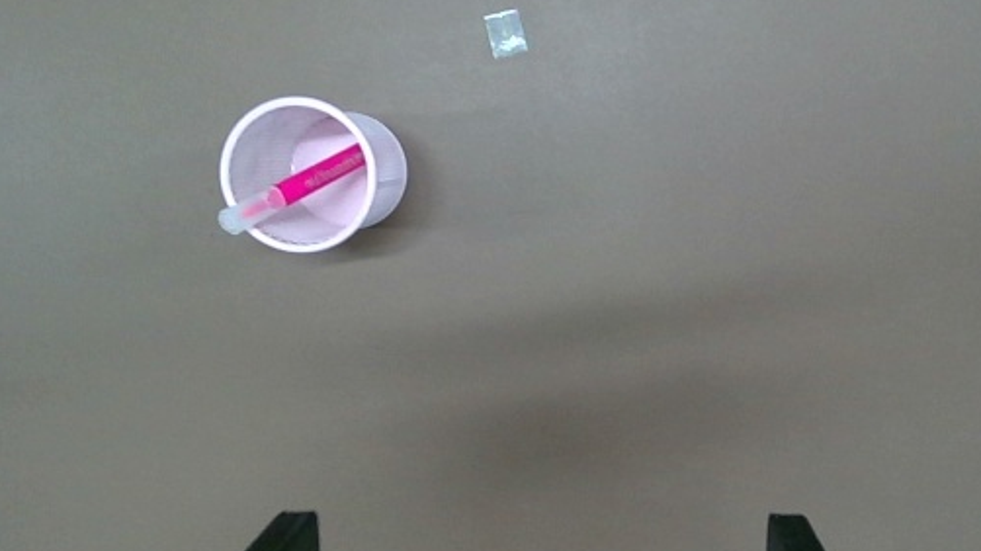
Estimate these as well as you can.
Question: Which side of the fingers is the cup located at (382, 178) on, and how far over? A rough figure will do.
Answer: Left 12 centimetres

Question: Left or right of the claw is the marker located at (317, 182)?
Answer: Left

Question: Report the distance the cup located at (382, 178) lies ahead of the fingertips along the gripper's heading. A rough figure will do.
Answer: 31 centimetres

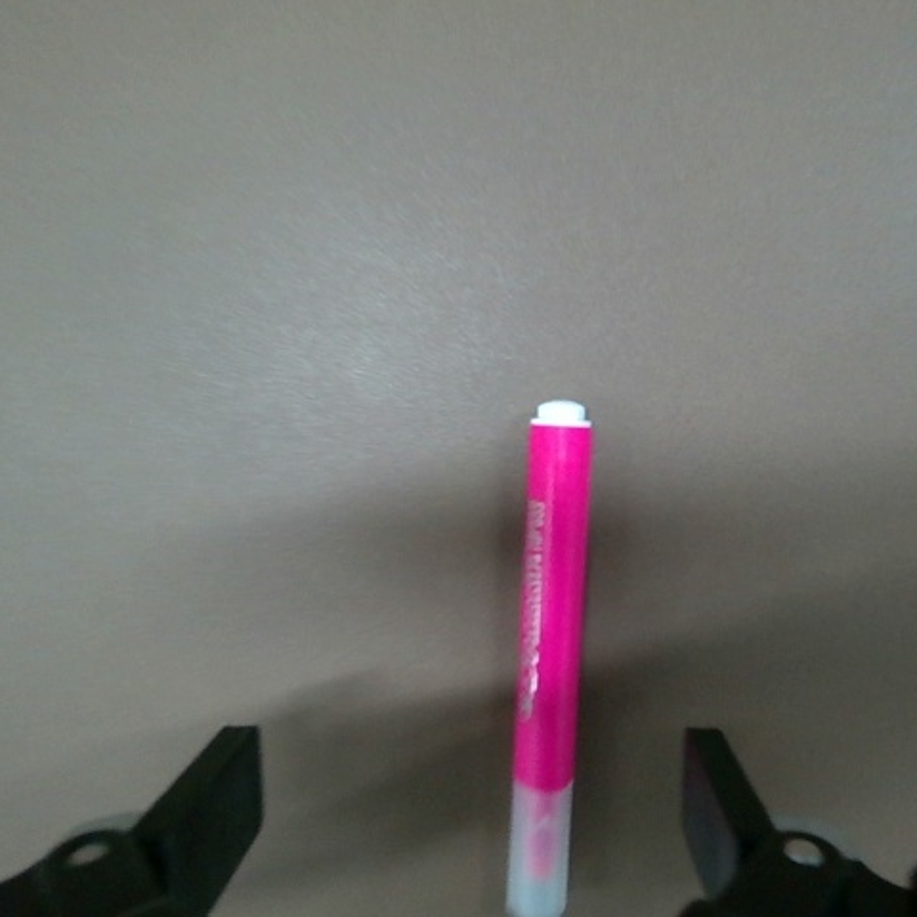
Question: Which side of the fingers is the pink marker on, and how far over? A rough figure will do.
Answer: Right 2 centimetres

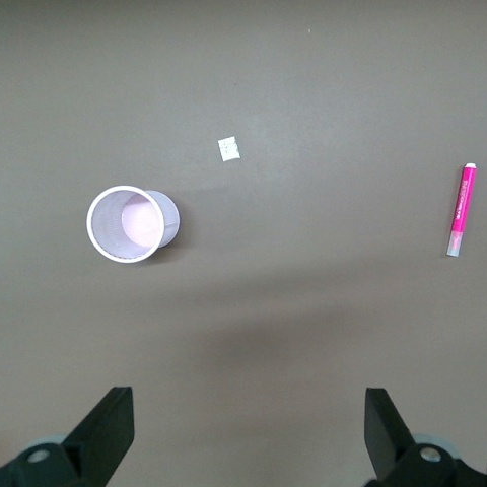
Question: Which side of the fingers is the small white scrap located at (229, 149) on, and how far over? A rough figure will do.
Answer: Left 5 centimetres

